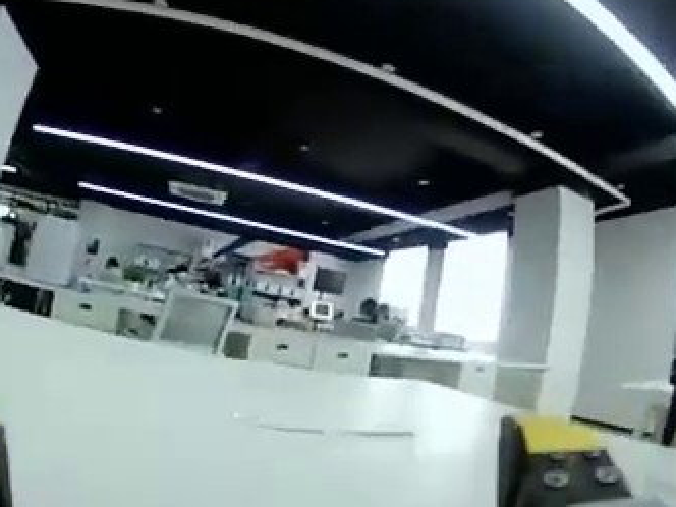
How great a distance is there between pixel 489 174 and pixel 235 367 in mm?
4184

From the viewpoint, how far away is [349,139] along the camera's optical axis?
4.170 meters

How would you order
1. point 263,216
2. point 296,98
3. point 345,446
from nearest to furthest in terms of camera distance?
point 345,446 < point 296,98 < point 263,216

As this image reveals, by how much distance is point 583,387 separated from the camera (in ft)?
14.962

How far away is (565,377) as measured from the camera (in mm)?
4096

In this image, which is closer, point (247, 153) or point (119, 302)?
point (119, 302)

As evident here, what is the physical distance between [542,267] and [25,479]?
4.875 m

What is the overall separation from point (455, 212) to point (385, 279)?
1342 mm

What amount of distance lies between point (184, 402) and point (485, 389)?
10.193 feet

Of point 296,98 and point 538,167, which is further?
point 538,167

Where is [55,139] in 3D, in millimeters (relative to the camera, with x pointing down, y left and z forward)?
(-1407, 3420, 4303)

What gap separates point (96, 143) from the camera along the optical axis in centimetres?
437.9

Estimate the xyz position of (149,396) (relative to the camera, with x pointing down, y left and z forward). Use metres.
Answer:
(0.211, 0.262, 0.551)

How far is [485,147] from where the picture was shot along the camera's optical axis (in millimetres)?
3969

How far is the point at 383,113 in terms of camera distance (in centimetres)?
365.4

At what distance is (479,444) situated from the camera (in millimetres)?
613

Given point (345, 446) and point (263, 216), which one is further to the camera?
point (263, 216)

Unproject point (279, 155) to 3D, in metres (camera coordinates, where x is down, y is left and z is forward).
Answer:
(-1.097, 0.637, 4.698)

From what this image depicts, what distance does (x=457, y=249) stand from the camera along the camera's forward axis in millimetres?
6300

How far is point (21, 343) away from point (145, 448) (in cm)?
44.6

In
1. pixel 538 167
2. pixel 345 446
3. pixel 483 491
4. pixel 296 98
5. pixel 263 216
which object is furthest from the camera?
pixel 263 216

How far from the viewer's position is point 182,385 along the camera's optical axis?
0.674m

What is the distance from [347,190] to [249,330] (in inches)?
127.70
